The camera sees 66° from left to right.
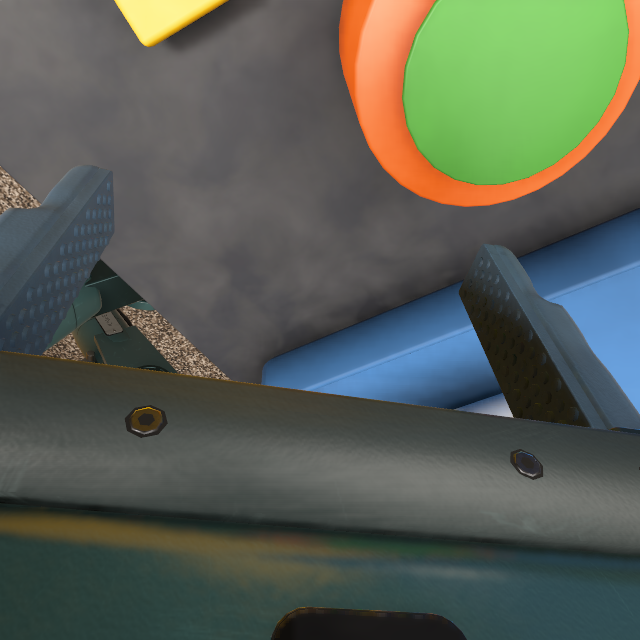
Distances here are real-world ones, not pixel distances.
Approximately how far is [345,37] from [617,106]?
3.94 inches

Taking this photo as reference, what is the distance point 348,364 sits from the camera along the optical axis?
0.978 ft

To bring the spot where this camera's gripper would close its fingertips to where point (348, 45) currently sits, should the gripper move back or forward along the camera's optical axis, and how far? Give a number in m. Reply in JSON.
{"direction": "forward", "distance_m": 0.025}

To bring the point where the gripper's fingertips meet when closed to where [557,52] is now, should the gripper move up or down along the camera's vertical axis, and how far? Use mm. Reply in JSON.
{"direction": "up", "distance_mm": 53}

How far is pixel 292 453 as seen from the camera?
0.060 meters

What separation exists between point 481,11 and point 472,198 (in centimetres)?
6.4

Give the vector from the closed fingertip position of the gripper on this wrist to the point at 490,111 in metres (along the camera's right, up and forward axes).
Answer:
(0.059, 0.040, 0.004)

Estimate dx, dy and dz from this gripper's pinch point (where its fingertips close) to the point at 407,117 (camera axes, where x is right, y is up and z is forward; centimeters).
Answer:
(3.3, 3.9, 0.6)

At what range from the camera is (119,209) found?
270 millimetres

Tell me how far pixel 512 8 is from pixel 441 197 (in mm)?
64

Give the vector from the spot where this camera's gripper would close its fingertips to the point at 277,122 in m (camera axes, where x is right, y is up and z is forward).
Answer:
(-0.016, 0.073, 0.094)

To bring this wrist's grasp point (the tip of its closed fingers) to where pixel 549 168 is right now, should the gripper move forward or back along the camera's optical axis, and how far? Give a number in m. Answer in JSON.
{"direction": "forward", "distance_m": 0.028}

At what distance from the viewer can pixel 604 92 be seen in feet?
0.503

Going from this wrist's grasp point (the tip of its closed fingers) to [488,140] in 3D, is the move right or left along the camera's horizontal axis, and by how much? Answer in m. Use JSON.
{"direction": "right", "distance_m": 0.060}

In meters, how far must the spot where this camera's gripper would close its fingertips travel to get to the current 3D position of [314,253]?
0.143

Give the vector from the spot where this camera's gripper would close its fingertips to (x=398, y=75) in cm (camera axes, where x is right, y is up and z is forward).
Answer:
(3.0, 5.2, 0.5)

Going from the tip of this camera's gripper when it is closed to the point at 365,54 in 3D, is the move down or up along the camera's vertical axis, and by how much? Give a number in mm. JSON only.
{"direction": "up", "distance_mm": 58}

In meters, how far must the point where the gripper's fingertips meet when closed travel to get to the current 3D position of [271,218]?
0.133

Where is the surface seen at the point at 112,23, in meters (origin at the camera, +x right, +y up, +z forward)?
(-0.091, 0.130, 0.215)

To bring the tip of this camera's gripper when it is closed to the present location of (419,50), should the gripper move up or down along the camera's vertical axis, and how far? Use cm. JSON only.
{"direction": "up", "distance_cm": 5.4}
